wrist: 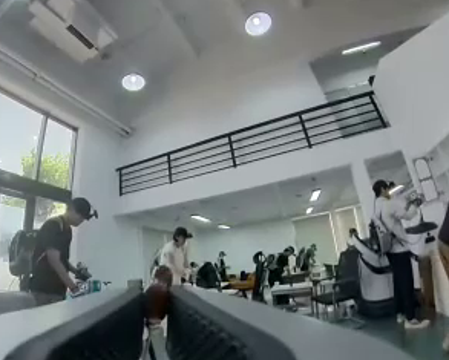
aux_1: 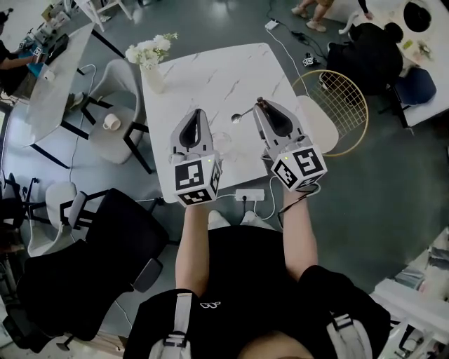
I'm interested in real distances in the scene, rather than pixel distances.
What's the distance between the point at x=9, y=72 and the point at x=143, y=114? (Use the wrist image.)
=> 346 cm
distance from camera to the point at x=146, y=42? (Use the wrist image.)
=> 454 cm
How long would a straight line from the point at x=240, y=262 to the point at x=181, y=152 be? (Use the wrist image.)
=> 357 cm
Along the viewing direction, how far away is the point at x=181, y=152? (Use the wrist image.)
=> 516 cm
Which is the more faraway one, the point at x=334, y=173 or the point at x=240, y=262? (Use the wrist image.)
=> the point at x=240, y=262
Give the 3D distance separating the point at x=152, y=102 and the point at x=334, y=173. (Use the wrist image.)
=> 462 cm
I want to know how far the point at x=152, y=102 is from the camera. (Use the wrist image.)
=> 580 cm
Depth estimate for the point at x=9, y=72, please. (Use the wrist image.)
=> 291 cm
